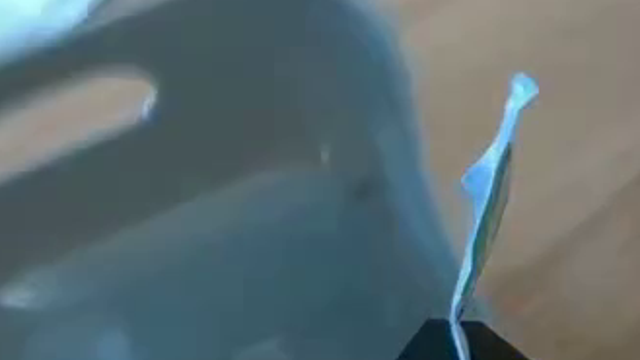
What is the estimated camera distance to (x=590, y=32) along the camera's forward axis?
18.8 centimetres

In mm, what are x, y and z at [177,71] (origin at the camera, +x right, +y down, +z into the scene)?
(-38, -29, 183)

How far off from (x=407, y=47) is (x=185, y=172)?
7.3cm

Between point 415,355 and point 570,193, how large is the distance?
0.356 ft

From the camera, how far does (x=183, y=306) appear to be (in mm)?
168

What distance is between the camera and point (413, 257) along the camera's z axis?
6.61 inches

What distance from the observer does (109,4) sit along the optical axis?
0.635 ft

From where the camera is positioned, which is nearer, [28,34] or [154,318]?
[154,318]

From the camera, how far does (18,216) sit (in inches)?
6.87

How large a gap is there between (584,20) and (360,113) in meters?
0.076

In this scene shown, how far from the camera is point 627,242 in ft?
0.560

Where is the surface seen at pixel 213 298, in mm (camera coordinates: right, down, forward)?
(-28, 31, 168)

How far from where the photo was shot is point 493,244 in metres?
0.172

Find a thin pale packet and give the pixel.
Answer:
(487, 201)

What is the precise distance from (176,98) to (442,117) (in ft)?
0.244

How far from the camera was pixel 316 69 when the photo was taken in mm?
183

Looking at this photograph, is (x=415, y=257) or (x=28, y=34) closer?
(x=415, y=257)
